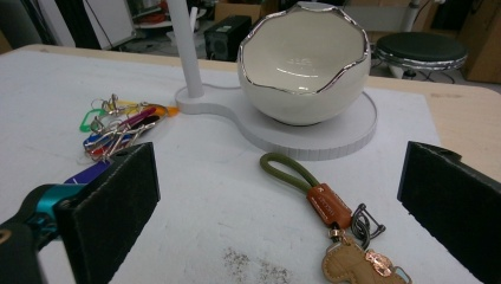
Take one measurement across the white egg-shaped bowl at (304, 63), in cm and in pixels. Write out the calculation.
True size ≈ 12.5 cm
Edge pixels: (238, 63), (370, 63)
Size in the image = 370 − 238 = 132 px
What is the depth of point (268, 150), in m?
0.271
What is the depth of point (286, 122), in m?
0.268
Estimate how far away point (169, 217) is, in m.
0.217
